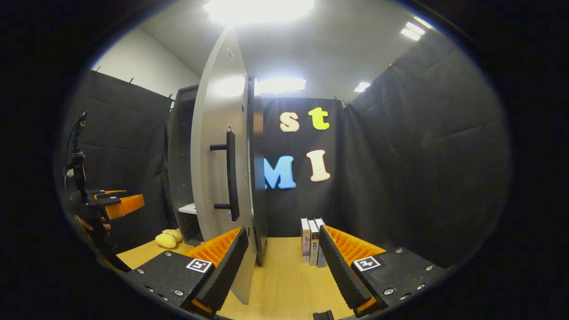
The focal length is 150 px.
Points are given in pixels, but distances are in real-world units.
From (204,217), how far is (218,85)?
24.9 centimetres

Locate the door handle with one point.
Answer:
(230, 176)

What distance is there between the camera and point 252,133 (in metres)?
0.511

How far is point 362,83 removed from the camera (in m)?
2.236

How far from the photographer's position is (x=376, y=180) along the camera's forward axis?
0.844 meters

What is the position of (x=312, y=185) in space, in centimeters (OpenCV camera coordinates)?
(21.8, 22.4, 113.1)

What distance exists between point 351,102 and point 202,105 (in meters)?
1.285

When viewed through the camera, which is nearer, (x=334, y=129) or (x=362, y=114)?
(x=362, y=114)

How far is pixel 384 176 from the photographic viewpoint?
77.1cm

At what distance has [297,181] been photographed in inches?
44.93

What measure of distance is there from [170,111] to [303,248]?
63.28 inches

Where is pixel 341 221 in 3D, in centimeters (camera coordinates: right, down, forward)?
(46.0, 56.3, 106.4)

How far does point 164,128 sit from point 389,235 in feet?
6.360

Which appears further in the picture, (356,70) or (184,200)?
(356,70)

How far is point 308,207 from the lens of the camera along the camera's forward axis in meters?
1.087

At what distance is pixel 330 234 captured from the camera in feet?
0.403

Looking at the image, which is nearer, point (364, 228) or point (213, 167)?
point (213, 167)

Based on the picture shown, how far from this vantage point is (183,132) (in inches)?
23.76
